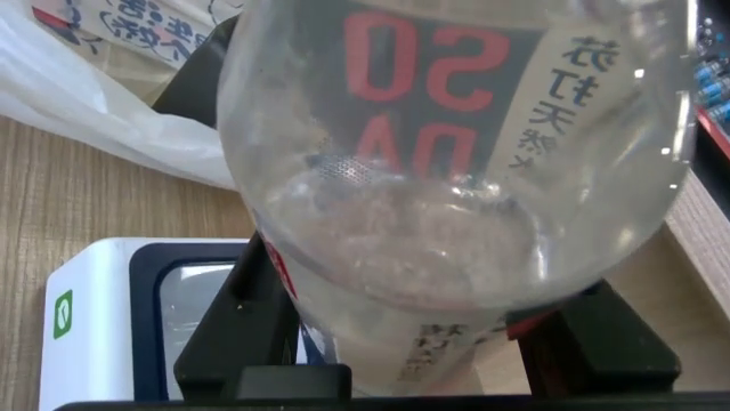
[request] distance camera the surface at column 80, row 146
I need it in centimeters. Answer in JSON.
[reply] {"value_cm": 21.8}
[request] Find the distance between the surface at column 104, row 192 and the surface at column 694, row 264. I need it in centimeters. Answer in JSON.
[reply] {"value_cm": 35.4}
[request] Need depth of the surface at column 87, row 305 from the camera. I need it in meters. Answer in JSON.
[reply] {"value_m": 0.146}
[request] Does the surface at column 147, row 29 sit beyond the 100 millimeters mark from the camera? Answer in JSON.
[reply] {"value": true}
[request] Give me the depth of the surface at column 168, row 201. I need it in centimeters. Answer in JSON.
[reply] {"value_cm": 24.6}
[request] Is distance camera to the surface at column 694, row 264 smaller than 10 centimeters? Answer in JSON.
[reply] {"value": false}
